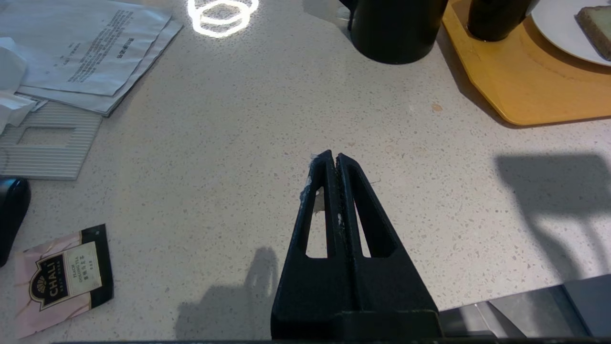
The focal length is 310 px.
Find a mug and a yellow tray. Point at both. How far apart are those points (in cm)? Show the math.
Mug: at (393, 25), depth ≈ 41.6 cm
Yellow tray: at (544, 87), depth ≈ 43.6 cm
Difference in the image plane ≈ 23.4 cm
Depth difference = 43.6 - 41.6 = 2.0 cm
Total distance = √(difference in the image plane² + depth difference²) = √(23.4² + 2.0²) = 23.5 cm
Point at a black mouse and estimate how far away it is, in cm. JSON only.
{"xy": [15, 194], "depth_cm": 35.6}
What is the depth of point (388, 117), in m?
0.420
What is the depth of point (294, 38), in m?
0.497
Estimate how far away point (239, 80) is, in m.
0.455
